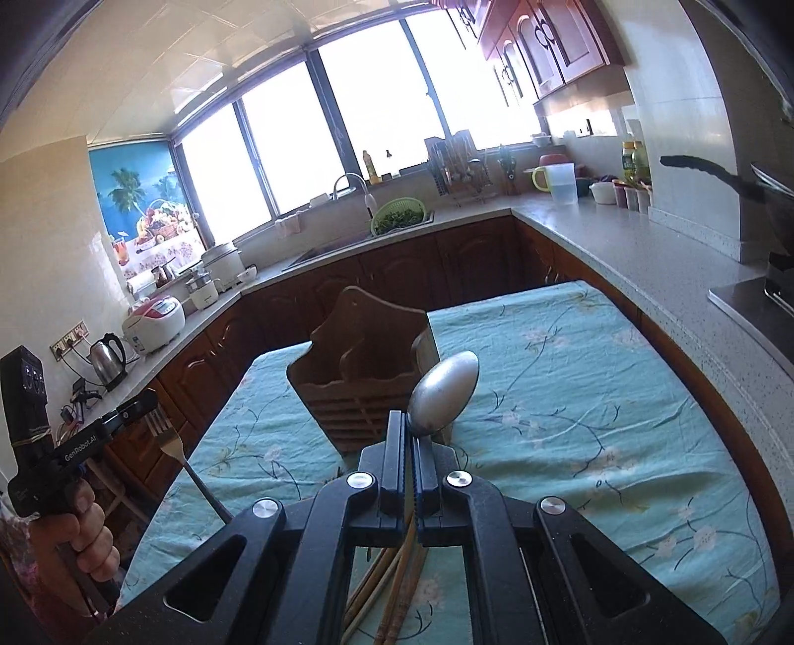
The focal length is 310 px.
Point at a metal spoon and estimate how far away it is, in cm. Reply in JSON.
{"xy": [439, 397], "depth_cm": 10.6}
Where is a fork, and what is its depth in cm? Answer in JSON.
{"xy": [166, 437], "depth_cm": 19.5}
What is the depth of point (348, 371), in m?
0.286
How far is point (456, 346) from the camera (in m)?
0.491
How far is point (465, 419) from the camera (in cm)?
35.5
